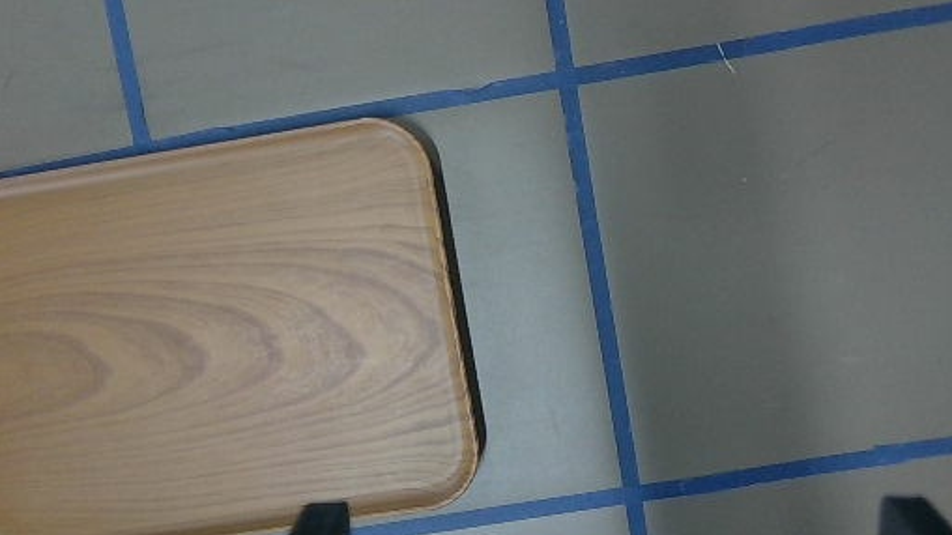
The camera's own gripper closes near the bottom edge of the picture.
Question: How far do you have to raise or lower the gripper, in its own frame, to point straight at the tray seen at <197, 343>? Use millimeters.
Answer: Down: 57 millimeters.

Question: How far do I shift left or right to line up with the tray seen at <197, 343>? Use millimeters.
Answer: Left: 213 millimeters.

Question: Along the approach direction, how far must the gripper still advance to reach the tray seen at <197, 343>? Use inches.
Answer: 13.1 inches.

